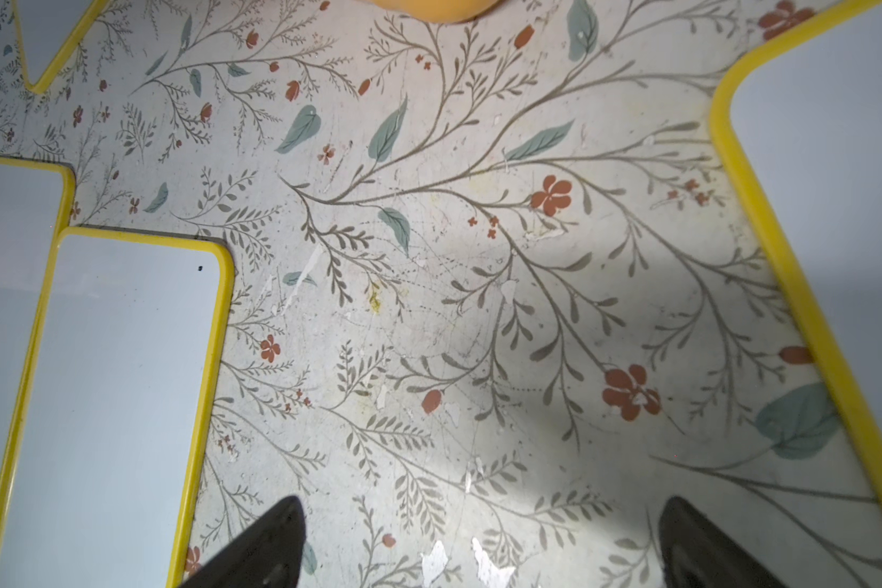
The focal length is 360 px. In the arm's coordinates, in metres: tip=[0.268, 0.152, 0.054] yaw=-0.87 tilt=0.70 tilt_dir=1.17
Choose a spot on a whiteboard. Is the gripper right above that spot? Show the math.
Whiteboard: pixel (873, 129)
Going straight down, the gripper lands at: (531, 474)
Gap right in the picture: about 0.110 m
Gap up in the picture: about 0.104 m
Picture right, in the arm's axes = (cos(yaw), sin(yaw)) = (cos(-0.87), sin(-0.87)) = (0.645, -0.764)
Picture up, in the arm's axes = (-sin(yaw), cos(yaw)) = (0.764, 0.645)
Move = gap right * picture right + gap up * picture up = 0.110 * (0.645, -0.764) + 0.104 * (0.764, 0.645) = (0.150, -0.017) m
Goal = tip + move = (0.268, 0.152) + (0.150, -0.017) = (0.418, 0.135) m
Distance to move = sqrt(0.150^2 + (-0.017)^2) = 0.151 m
Lined up (within 0.02 m)? 0.151 >= 0.02, so no
